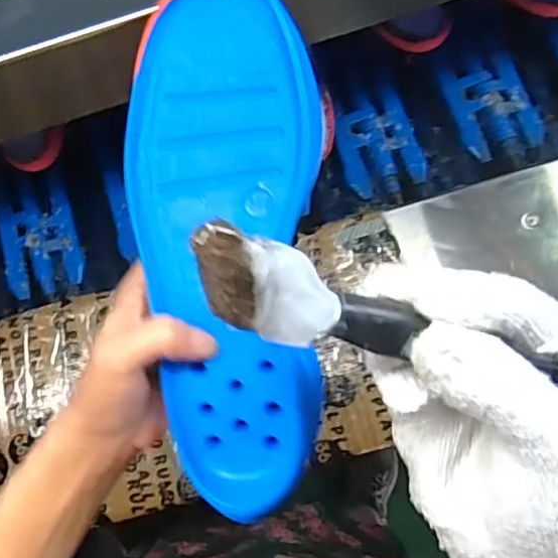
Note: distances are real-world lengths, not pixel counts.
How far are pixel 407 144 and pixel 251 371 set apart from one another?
48.8 cm

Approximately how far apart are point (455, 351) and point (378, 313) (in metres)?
0.026

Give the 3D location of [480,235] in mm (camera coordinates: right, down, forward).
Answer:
(215, -47, 671)

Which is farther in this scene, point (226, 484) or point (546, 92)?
point (546, 92)

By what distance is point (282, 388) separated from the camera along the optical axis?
0.298 metres

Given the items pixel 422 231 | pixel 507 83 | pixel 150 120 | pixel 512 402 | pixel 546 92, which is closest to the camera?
pixel 512 402

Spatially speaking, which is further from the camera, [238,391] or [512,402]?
[238,391]

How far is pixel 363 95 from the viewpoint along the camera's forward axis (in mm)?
722

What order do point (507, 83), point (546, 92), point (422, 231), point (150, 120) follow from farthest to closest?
point (546, 92)
point (507, 83)
point (422, 231)
point (150, 120)

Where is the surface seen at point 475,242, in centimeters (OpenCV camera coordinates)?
(21.0, -4.0, 67.1)

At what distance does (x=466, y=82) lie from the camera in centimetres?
74.1

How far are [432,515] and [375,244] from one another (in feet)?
1.406

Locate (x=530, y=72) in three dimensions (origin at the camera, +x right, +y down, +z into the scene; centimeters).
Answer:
(36.7, -30.6, 92.9)

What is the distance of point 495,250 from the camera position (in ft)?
2.188

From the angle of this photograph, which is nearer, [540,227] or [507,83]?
[540,227]

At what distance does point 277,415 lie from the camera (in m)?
0.302

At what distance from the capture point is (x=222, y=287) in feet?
0.622

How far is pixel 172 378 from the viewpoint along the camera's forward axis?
11.81 inches

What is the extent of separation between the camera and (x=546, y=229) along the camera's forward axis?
2.194 feet

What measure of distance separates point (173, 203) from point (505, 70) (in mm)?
584

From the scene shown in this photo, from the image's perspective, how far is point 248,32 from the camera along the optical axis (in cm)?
27.1

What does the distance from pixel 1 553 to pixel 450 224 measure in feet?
1.773

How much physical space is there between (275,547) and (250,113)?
0.466 m
